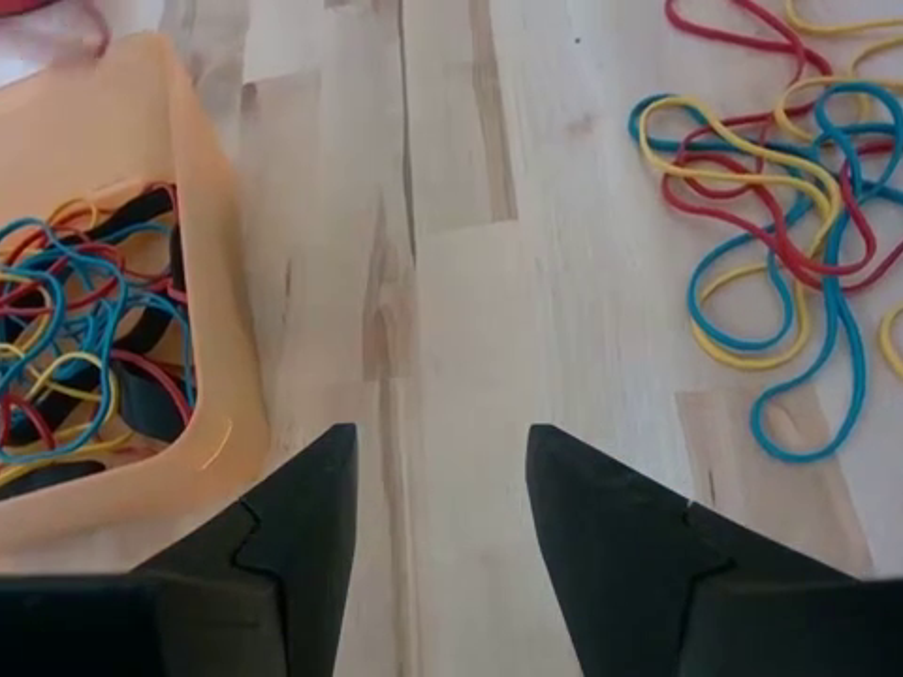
Does the bin at pixel column 205, row 283 lie on the left-hand or right-hand side of the gripper?
I'm going with left.
Estimate the distance from the camera to the bin at pixel column 205, row 283.
That's 8.2 inches.
